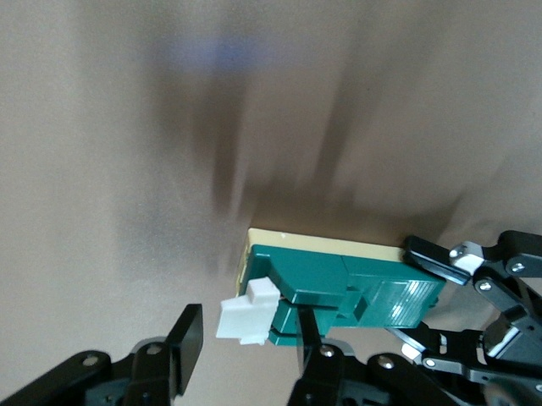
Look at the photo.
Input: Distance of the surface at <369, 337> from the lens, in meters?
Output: 0.235 m.
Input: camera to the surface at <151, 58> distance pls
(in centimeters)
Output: It's roughly 13.0 cm from the lens.
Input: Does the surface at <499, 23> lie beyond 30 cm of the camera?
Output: No.
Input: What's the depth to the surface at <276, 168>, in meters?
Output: It's 0.161 m away.
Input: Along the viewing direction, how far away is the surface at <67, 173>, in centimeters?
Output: Roughly 14.9 cm.
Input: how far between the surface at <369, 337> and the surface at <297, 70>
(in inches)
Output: Roughly 7.5 in in a straight line.
